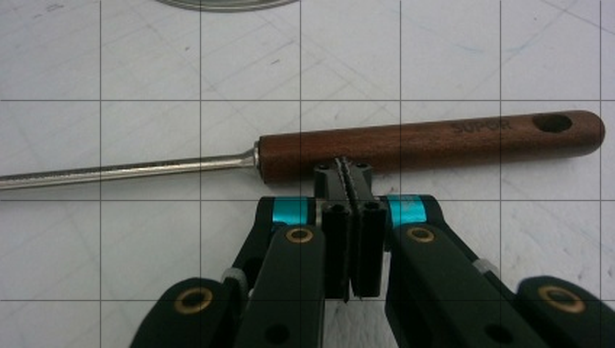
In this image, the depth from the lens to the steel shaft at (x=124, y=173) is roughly 11 cm.
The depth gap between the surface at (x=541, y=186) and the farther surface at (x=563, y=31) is 4 cm.
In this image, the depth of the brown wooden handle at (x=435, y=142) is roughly 11 cm.
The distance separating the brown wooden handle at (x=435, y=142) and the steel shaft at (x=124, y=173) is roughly 11 cm.
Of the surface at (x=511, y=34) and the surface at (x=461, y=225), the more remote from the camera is the surface at (x=511, y=34).
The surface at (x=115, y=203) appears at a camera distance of 11 cm.
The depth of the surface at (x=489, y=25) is 16 cm.
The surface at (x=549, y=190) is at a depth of 11 cm.
